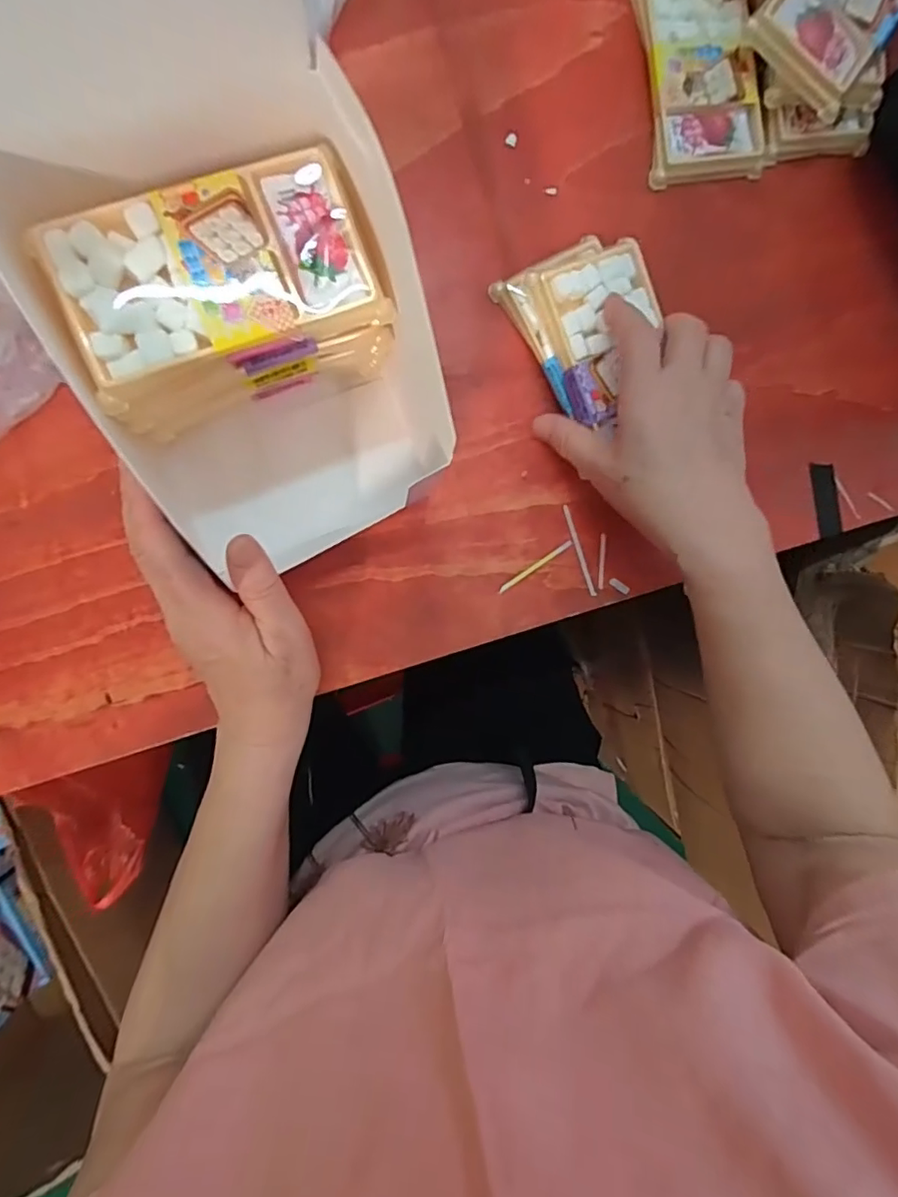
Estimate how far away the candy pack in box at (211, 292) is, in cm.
30.1
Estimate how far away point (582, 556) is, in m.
0.389
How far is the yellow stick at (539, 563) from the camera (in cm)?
38.9
